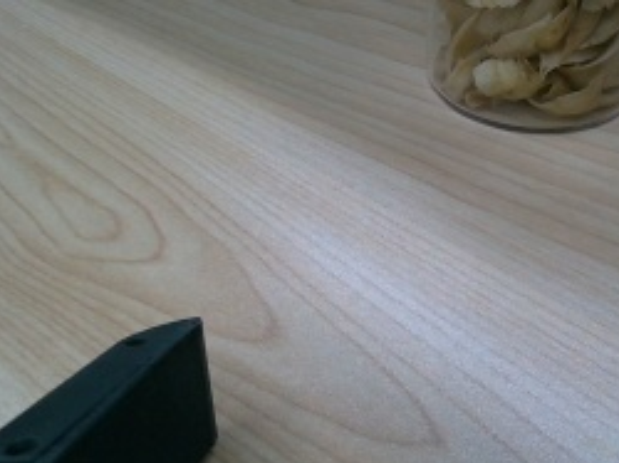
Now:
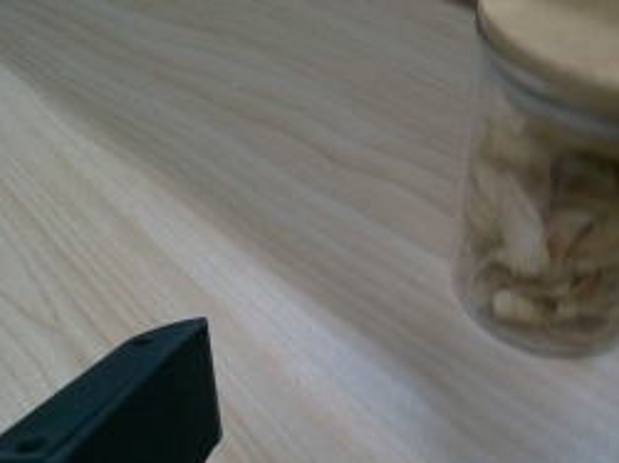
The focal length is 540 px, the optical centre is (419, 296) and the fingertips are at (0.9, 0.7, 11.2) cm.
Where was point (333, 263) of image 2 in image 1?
[304, 78]
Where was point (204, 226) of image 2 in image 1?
[166, 59]
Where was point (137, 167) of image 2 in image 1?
[91, 18]
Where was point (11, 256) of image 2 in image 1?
out of view
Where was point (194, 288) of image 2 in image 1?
[158, 106]
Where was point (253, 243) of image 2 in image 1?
[218, 68]
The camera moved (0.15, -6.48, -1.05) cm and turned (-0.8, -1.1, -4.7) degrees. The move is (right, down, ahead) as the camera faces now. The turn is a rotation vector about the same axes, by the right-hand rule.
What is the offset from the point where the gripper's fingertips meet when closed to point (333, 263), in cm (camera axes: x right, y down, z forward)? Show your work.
Same point in image 1: (304, 78)
Lens distortion: small
Corrected for the turn = (304, 78) rotated by (0.8, 1.1, 4.7) degrees = (333, 62)
Parallax in y = 62 - 263 = -201 px
Pixels from centre = 62 - 296 = -234 px
Depth = (focal length × move down - pixels from centre × move ahead) / parallax = (540 × (-6.48) - (-234) × (-1.05)) / (-201) = (-3499.2 - 245.7) / (-201) = -3744.9 / (-201) = 18.6 cm
Right of the camera = (x - centre x) × depth / focal length = (333 - 419) × 18.6 / 540 = -3.0 cm
Down from the camera = (y - centre y) × depth / focal length = (263 - 296) × 18.6 / 540 = -1.1 cm
From the fingertips = (right, down, depth) - fingertips = (-3.0, -1.1, 18.6) - (0.9, 0.7, 11.2) = (-3.9, -1.8, 7.4) cm
Is that point where the fingertips would close? no
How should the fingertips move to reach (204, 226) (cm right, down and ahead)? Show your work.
Same point in image 1: (166, 59)
Lens distortion: small
Corrected for the turn = (166, 59) rotated by (0.8, 1.1, 4.7) degrees = (197, 32)
Parallax in y = 32 - 226 = -194 px
Pixels from centre = 32 - 296 = -264 px
Depth = (focal length × move down - pixels from centre × move ahead) / parallax = (540 × (-6.48) - (-264) × (-1.05)) / (-194) = (-3499.2 - 277.2) / (-194) = -3776.4 / (-194) = 19.5 cm
Right of the camera = (x - centre x) × depth / focal length = (204 - 419) × 19.5 / 540 = -7.8 cm
Down from the camera = (y - centre y) × depth / focal length = (226 - 296) × 19.5 / 540 = -2.5 cm
From the fingertips = (right, down, depth) - fingertips = (-7.8, -2.5, 19.5) - (0.9, 0.7, 11.2) = (-8.7, -3.2, 8.3) cm
Is that point where the fingertips would close? no
